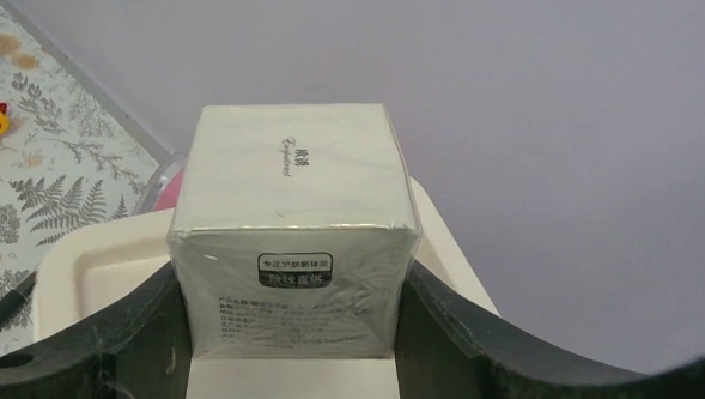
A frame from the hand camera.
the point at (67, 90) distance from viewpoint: 59.1cm
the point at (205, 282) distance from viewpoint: 11.3cm
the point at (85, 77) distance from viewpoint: 61.3cm
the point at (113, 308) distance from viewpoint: 9.6cm
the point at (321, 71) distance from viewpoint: 41.7cm
